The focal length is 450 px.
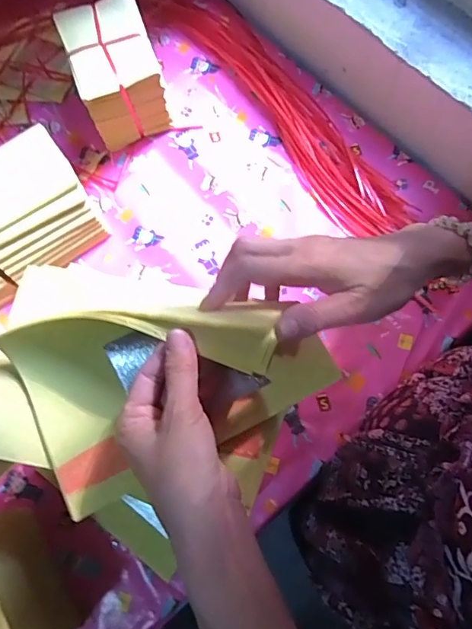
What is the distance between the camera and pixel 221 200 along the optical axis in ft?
2.35

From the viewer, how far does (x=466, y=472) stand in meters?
0.28

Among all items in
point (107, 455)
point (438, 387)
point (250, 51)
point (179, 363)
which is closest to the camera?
point (179, 363)

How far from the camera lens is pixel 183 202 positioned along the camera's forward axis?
2.360 feet

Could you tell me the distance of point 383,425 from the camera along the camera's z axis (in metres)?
0.46

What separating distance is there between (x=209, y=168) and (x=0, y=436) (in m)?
0.52

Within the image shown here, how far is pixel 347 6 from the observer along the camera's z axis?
632 millimetres

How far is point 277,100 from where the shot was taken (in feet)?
2.39

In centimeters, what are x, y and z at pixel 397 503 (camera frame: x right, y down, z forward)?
(13.9, 16.4, 39.7)

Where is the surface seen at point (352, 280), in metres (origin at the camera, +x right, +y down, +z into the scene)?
(0.075, -0.022, 0.295)

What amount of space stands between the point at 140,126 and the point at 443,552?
2.262 feet

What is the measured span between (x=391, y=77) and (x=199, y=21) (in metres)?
0.36

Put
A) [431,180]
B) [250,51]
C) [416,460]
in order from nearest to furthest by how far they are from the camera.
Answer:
1. [416,460]
2. [431,180]
3. [250,51]

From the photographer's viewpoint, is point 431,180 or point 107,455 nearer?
point 107,455

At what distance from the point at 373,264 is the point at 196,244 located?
0.43 metres

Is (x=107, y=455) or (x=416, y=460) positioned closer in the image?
(x=107, y=455)

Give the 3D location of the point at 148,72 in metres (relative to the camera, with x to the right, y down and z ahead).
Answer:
(-0.127, -0.349, 0.648)

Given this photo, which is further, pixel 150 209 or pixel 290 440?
pixel 150 209

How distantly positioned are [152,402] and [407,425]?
9.87 inches

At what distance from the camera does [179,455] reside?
0.27 metres

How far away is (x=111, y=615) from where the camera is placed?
0.57 metres

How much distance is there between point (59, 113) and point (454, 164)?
25.50 inches

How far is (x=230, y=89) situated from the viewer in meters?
0.76
